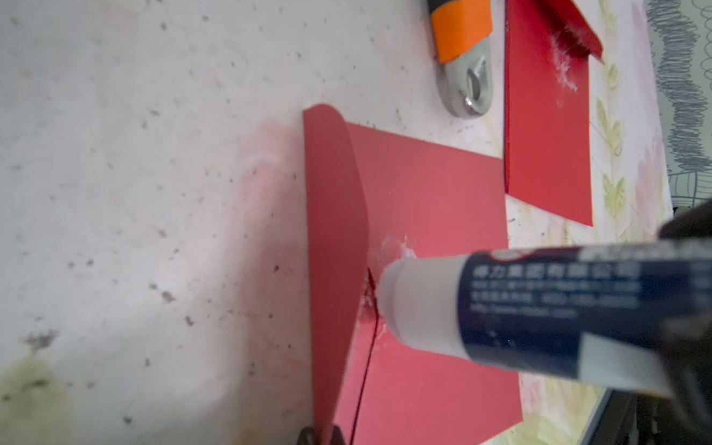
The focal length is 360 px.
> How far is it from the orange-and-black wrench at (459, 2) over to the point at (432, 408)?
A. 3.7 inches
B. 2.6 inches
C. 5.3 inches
C
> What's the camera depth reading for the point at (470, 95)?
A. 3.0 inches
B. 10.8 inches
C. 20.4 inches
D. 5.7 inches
D
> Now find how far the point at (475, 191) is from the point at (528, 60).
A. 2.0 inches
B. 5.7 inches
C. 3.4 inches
C
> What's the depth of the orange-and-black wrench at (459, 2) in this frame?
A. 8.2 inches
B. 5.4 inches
B
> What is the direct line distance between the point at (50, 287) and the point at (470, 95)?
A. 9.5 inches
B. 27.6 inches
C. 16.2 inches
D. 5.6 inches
D
